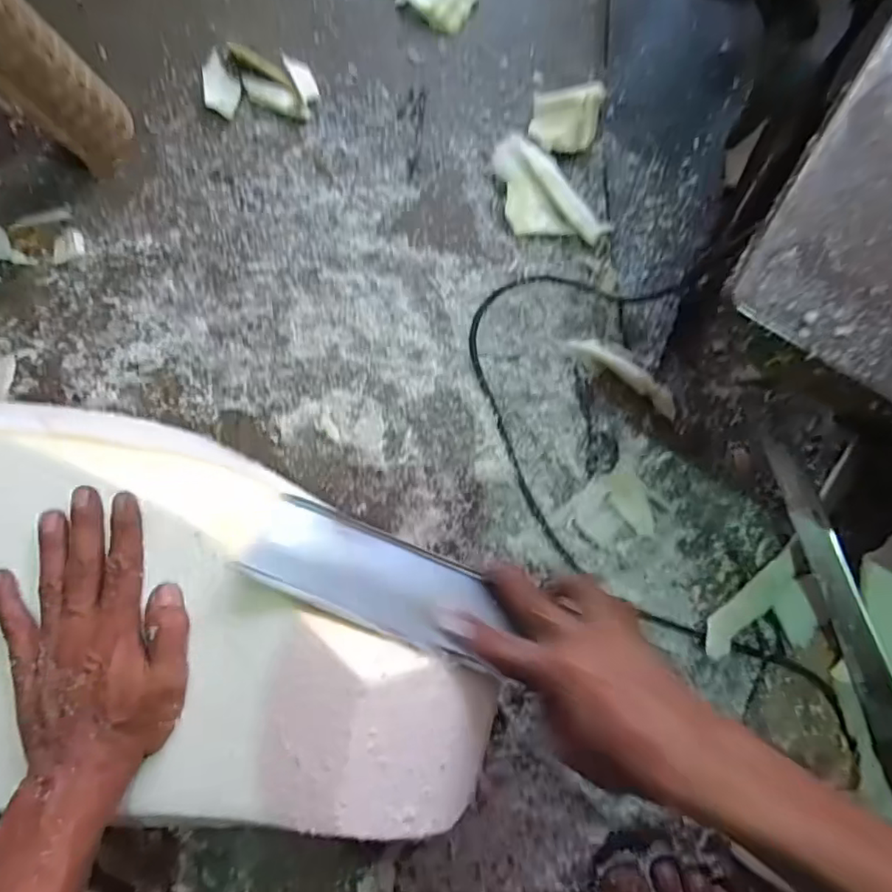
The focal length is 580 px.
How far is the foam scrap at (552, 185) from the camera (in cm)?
53.6
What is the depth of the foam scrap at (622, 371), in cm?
51.4
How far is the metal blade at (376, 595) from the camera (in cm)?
37.9
